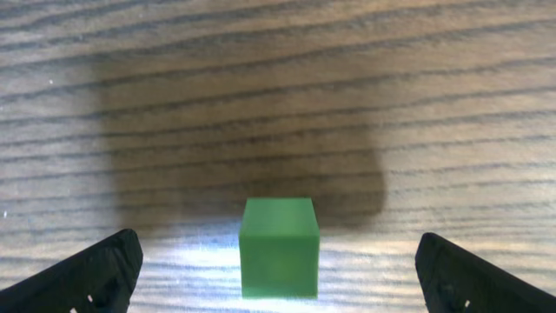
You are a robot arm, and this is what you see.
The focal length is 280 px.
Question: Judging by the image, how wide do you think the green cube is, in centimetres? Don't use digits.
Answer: three centimetres

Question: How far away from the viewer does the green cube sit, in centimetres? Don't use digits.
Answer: nine centimetres

